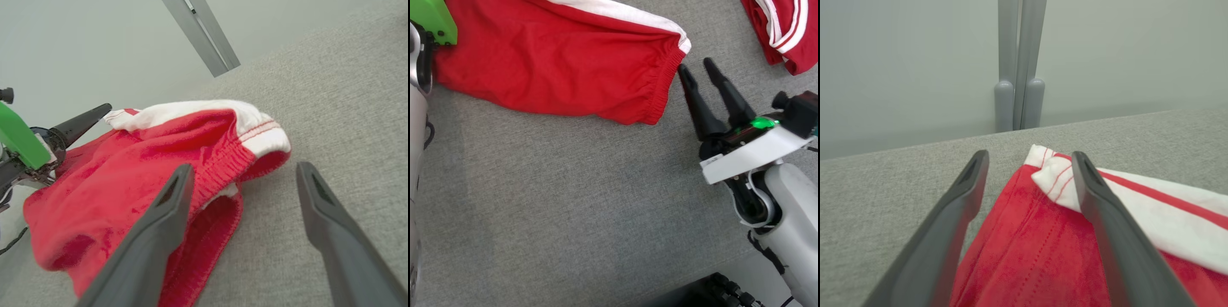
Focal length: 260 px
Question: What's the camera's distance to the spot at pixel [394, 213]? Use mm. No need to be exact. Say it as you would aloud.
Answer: one hundred one millimetres

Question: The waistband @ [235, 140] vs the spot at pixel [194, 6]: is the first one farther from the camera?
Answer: no

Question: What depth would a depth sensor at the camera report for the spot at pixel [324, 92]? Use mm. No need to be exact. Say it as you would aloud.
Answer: one hundred seventy-five millimetres

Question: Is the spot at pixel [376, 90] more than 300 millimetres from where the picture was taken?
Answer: no

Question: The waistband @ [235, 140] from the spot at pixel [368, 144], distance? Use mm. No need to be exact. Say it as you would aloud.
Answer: seventy-one millimetres

